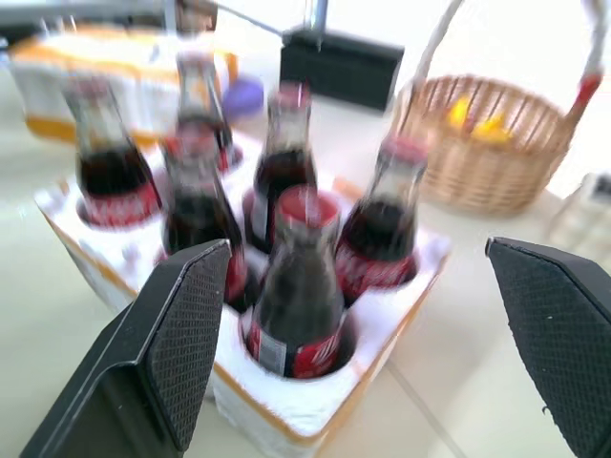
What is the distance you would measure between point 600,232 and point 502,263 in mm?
399

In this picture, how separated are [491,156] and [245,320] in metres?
0.35

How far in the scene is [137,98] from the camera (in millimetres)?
445

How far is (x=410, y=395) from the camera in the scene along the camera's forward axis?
0.29 meters

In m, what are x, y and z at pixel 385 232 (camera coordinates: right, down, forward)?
(0.050, 0.002, 0.223)

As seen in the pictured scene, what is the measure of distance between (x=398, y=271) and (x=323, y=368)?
0.262 feet

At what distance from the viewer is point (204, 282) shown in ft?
0.27

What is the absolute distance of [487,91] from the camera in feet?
1.78

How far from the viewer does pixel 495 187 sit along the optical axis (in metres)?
0.44

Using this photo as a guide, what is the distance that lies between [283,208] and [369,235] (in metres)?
0.09

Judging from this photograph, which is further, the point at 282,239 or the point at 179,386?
the point at 282,239

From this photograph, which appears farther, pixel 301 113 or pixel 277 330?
pixel 301 113

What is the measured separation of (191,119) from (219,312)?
9.36 inches

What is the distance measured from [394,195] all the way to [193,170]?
0.11 metres

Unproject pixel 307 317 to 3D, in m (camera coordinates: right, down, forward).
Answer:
(0.003, 0.041, 0.176)

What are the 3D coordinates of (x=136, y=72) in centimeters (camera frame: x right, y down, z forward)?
(-20.4, -19.5, 46.1)

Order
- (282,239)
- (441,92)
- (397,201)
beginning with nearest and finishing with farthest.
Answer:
(282,239)
(397,201)
(441,92)

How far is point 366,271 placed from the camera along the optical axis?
0.23m

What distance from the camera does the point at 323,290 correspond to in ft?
0.57

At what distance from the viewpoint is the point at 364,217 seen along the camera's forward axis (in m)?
0.23

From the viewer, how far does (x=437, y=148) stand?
44.0 cm

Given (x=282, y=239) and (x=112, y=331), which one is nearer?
(x=112, y=331)

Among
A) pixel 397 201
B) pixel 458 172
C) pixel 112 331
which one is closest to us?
pixel 112 331
